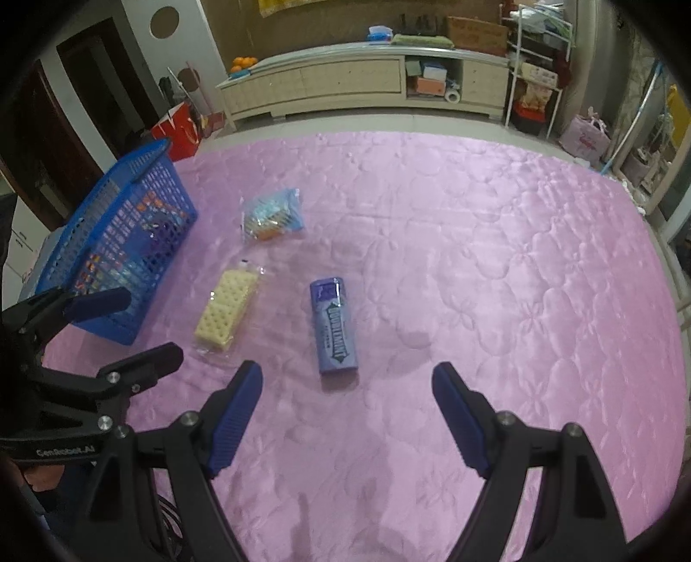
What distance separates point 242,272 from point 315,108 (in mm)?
1493

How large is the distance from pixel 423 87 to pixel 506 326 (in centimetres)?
147.1

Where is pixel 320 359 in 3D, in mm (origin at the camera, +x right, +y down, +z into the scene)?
(-20, 50, 196)

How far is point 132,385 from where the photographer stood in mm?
88

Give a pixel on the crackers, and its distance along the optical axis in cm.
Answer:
(227, 309), 23.0 cm

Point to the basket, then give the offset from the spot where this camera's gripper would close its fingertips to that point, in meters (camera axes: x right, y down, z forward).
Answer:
[125, 234], offset (-0.241, -0.101, 0.078)

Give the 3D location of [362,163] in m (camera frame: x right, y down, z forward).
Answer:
(0.021, -0.176, 0.327)

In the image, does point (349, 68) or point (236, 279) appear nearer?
point (236, 279)

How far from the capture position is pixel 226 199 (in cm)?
33.7

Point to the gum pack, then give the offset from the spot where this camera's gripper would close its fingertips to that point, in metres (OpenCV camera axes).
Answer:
[335, 331], offset (-0.010, -0.008, 0.072)

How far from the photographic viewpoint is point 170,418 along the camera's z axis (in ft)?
0.64

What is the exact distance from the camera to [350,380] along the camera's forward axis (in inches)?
7.90

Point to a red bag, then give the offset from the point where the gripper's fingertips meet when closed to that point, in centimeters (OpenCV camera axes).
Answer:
(179,130), offset (-105.5, -106.9, 105.6)

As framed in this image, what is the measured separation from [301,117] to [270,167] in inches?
51.96

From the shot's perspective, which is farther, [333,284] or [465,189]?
[465,189]

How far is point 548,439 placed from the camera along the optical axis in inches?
2.25

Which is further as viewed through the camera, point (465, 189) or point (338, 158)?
point (338, 158)

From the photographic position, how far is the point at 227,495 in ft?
0.52

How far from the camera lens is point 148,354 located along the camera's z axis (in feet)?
0.34

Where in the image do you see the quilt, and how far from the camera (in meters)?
(497,242), 0.240 meters

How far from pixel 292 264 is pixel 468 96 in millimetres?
1509

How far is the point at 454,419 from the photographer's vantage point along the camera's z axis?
86 mm
